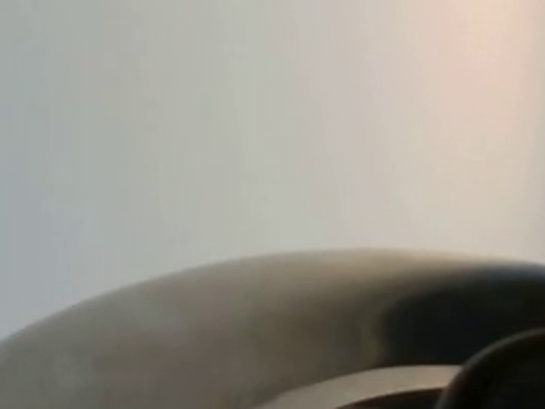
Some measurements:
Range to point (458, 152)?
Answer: 559 mm
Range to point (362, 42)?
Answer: 517 mm
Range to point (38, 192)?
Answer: 449 mm
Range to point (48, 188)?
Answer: 451 mm
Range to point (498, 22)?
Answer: 552 mm
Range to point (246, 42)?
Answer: 486 mm
